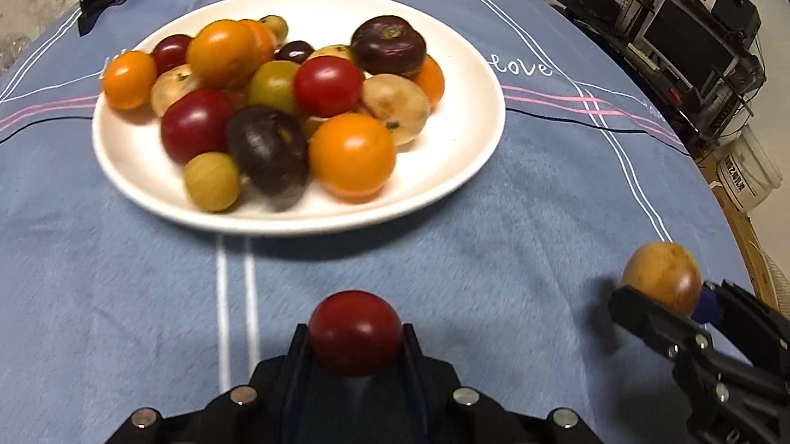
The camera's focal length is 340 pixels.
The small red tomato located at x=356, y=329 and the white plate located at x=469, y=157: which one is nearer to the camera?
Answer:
small red tomato
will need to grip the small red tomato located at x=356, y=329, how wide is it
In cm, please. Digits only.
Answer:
3.2
